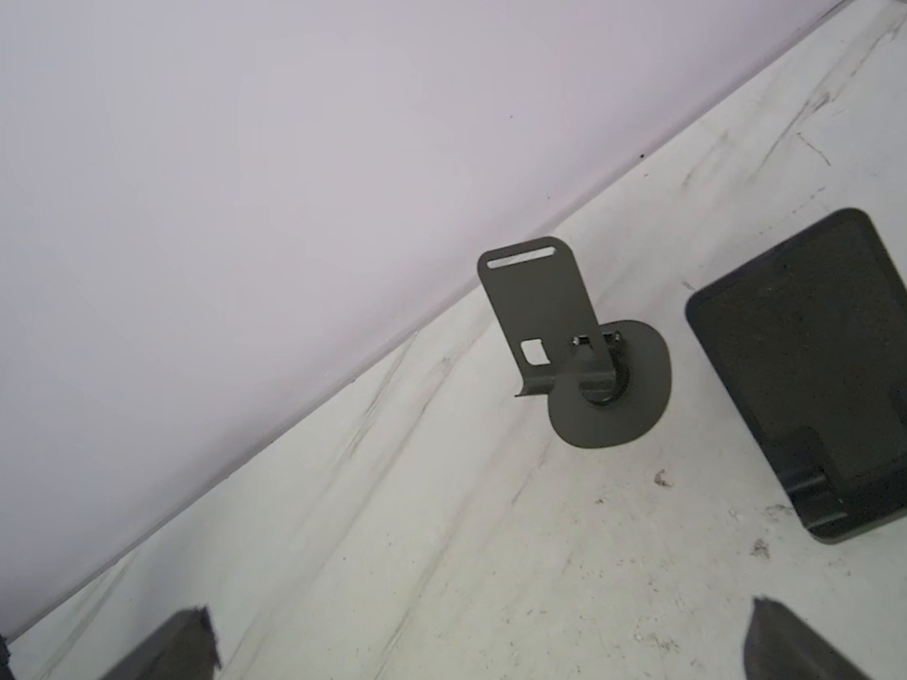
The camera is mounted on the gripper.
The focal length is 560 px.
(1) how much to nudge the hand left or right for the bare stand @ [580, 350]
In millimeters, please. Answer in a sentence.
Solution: The side offset from the fingertips to the bare stand @ [580, 350] works out to 63 mm right.
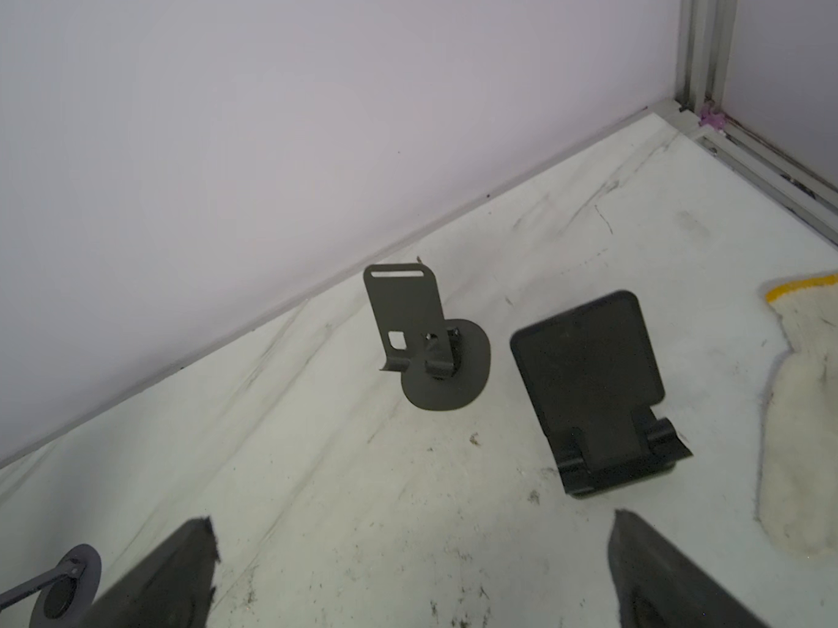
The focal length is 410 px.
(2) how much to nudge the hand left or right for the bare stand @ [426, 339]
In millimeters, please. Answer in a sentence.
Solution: The side offset from the fingertips to the bare stand @ [426, 339] works out to 19 mm right.
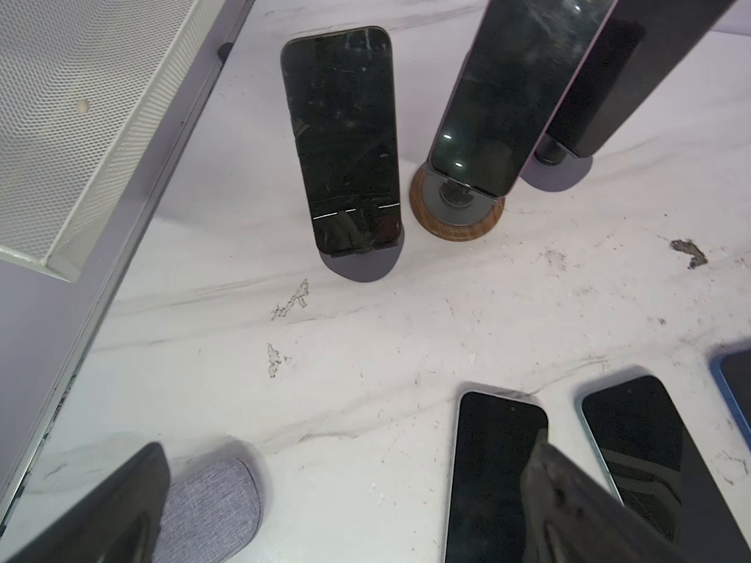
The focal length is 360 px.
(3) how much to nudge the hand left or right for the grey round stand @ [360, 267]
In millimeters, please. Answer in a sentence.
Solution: The side offset from the fingertips to the grey round stand @ [360, 267] works out to 13 mm right.
